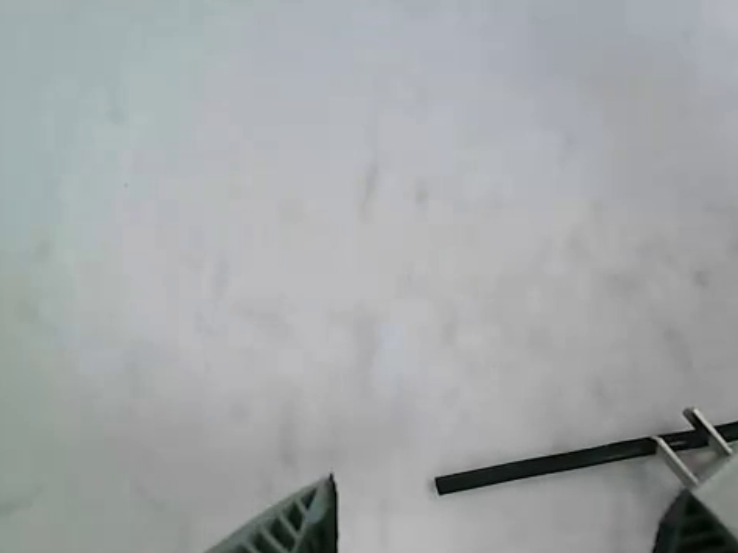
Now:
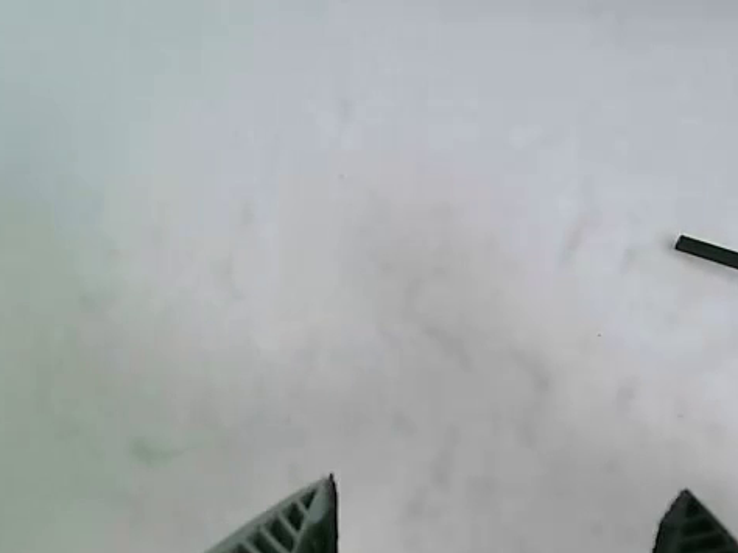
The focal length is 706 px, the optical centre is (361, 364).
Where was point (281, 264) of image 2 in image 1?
[88, 281]
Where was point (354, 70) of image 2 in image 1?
[116, 72]
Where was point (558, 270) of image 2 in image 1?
[360, 218]
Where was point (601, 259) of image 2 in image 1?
[400, 196]
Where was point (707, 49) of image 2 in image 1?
out of view
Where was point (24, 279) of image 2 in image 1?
out of view
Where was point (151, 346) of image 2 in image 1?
out of view
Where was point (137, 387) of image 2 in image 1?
out of view
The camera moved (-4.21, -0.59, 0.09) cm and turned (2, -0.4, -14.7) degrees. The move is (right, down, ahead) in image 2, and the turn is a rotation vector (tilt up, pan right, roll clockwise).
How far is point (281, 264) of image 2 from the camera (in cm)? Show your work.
Same point in image 1: (88, 281)
Lens distortion: small
With the camera's turn undone = (88, 281) rotated by (-2, 0.4, 14.7) degrees = (122, 240)
Shift in x = 122 - 281 = -159 px
Pixels from centre = 122 - 361 = -239 px
Depth = (focal length * move right - pixels from centre * move ahead) / shift = (706 * (-4.21) - (-239) * 0.09) / (-159) = (-2972.26 - (-21.51)) / (-159) = -2950.75 / (-159) = 18.6 cm
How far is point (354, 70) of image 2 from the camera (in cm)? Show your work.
Same point in image 1: (116, 72)
Lens distortion: small
With the camera's turn undone = (116, 72) rotated by (-2, 0.4, 14.7) degrees = (203, 50)
Shift in x = 203 - 354 = -151 px
Pixels from centre = 203 - 361 = -158 px
Depth = (focal length * move right - pixels from centre * move ahead) / shift = (706 * (-4.21) - (-158) * 0.09) / (-151) = (-2972.26 - (-14.22)) / (-151) = -2958.04 / (-151) = 19.6 cm
